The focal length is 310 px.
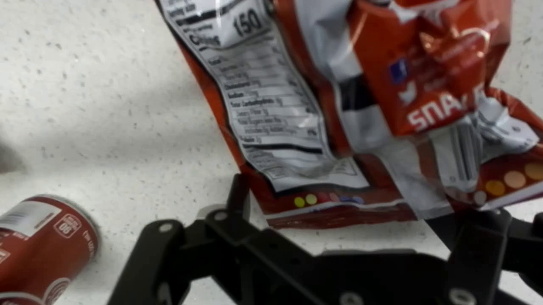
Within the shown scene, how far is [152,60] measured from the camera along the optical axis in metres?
0.150

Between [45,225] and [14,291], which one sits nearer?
[14,291]

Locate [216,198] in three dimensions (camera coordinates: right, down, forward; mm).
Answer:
(-34, 27, 182)

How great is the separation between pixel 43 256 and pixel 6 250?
1.6 centimetres

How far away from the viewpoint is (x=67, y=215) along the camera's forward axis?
19.1 cm

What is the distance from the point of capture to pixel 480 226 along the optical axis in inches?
4.01

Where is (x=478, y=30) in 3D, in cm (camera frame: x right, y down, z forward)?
(5.0, -3.0, 7.6)

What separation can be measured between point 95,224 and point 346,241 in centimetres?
16.3

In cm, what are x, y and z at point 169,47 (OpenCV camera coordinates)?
(-4.9, -5.0, 14.6)

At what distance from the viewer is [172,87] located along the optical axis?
155 millimetres

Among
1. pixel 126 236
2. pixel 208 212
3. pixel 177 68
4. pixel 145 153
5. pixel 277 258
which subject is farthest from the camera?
pixel 126 236

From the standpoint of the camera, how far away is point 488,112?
90 mm

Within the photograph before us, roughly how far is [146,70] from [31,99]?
0.236 ft

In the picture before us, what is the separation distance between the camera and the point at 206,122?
0.161 metres

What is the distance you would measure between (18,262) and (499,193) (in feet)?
0.702

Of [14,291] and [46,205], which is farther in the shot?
[46,205]

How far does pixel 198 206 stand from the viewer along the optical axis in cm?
18.7

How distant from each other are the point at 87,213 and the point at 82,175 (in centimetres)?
3.0

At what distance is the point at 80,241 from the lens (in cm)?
19.0

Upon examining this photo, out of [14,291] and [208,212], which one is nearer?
[208,212]

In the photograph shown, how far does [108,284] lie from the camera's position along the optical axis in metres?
0.232

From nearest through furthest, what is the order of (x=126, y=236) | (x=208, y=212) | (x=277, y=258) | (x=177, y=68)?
(x=277, y=258) < (x=208, y=212) < (x=177, y=68) < (x=126, y=236)

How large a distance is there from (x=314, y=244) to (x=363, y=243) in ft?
0.094
